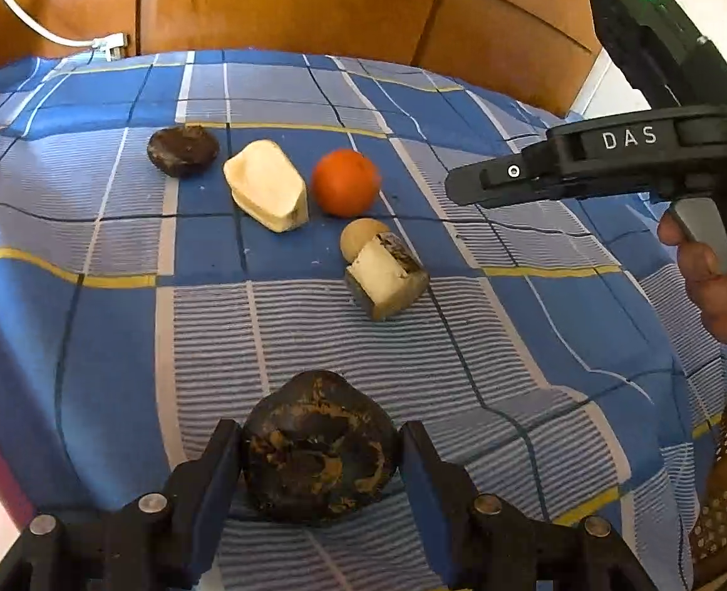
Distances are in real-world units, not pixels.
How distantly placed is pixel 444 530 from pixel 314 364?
97 mm

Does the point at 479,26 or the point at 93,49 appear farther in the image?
the point at 479,26

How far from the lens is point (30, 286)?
111 mm

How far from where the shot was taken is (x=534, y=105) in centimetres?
63.2

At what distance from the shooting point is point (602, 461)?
133 mm

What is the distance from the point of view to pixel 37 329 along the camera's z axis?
0.334 ft

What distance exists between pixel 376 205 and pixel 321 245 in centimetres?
6.0

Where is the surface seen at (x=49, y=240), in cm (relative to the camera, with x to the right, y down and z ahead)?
(-14.9, -3.1, 13.9)

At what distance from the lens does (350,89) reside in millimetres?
366

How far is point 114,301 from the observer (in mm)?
139

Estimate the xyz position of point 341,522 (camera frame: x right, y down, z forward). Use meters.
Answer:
(-0.006, 0.073, 0.110)

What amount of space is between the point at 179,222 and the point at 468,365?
0.16 m

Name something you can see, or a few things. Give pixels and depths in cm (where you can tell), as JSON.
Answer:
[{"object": "small tan ball", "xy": [360, 237]}, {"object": "dark brown wrinkled fruit", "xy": [318, 445], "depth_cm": 9.6}, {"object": "cut chunk", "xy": [386, 277], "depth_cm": 16.2}]

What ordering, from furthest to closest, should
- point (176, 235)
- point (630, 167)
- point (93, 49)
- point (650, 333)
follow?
point (93, 49)
point (650, 333)
point (176, 235)
point (630, 167)

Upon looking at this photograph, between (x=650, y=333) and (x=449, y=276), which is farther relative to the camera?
(x=650, y=333)

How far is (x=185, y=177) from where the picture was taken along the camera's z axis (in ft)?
0.68

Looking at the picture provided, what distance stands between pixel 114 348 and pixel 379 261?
11.4 cm

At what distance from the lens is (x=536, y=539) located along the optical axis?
0.06 m
